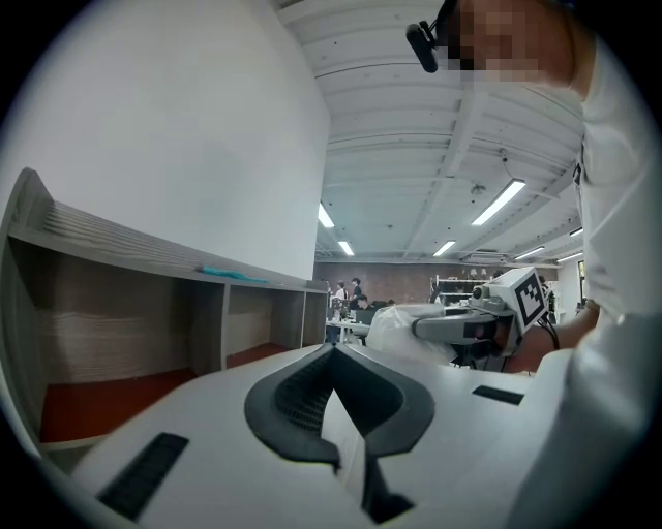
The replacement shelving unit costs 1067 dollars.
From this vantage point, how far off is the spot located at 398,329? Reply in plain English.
From where the picture was taken, the spot located at 398,329 is about 0.18 meters away.
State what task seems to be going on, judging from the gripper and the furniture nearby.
Using a gripper near a shelf
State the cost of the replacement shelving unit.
The replacement shelving unit costs 1067 dollars.
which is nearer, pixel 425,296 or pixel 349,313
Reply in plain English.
Of pixel 425,296 and pixel 349,313, the lower depth value goes to pixel 349,313.
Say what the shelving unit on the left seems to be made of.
The shelving unit seems to be made of greyish wood or wood-look board.
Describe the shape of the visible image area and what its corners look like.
Rounded fisheye view with black corners
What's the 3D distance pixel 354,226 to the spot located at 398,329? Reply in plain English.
Taking depth into account, pixel 354,226 and the spot located at 398,329 are 3.83 meters apart.
